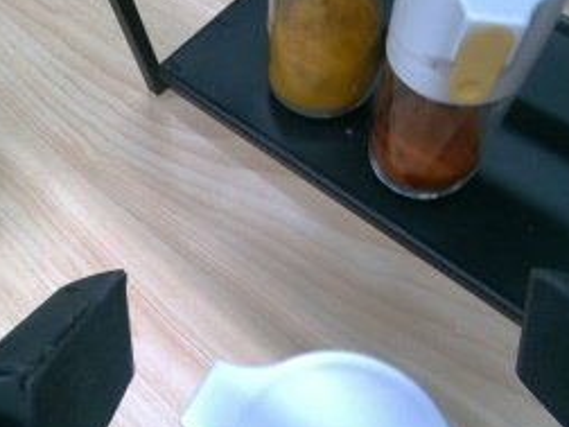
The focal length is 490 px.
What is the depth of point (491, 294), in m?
0.246
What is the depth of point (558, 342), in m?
0.086
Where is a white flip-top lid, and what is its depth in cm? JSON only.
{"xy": [468, 35], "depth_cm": 15.5}
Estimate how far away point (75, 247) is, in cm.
29.1
